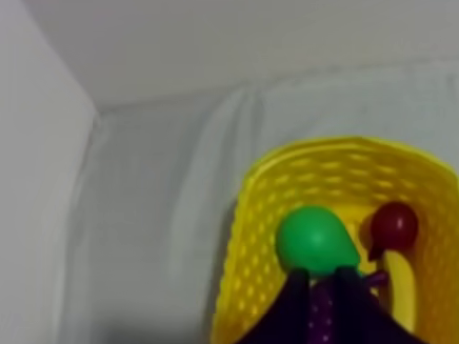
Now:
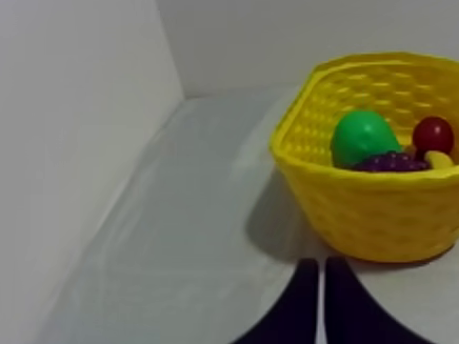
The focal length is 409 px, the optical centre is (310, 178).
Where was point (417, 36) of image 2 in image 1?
[369, 29]
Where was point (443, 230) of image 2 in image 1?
out of view
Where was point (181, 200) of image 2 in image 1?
[130, 301]
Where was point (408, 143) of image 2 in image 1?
[366, 218]
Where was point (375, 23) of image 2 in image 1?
[314, 20]
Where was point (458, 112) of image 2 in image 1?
[427, 204]
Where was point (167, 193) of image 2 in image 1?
[112, 286]
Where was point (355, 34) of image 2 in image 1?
[289, 33]
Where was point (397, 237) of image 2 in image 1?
out of view
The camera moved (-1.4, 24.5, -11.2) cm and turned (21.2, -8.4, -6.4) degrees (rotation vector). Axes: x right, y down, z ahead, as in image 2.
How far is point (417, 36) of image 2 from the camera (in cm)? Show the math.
Match in image 1: (369, 29)
Lens distortion: too large to triangulate
Depth by eye ≈ 62.7 cm
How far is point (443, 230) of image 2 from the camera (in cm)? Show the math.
Match in image 1: out of view, so can't triangulate
Depth by eye ≈ 32.1 cm
